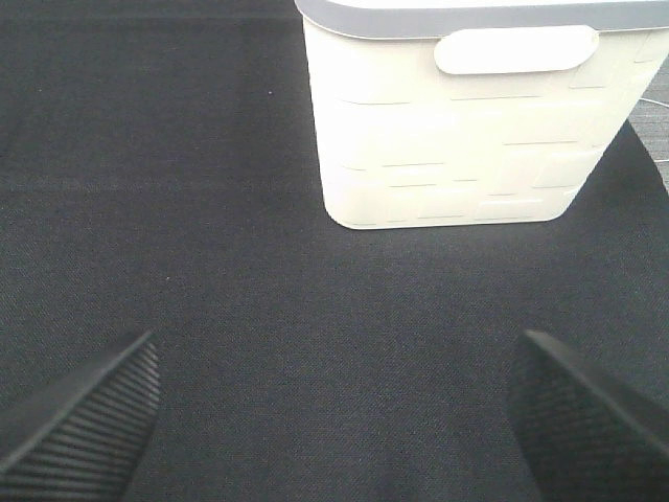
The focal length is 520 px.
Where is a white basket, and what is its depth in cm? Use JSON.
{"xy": [451, 126], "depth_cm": 35.0}
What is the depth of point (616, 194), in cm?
47.1
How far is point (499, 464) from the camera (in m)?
0.331
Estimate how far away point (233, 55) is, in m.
0.605
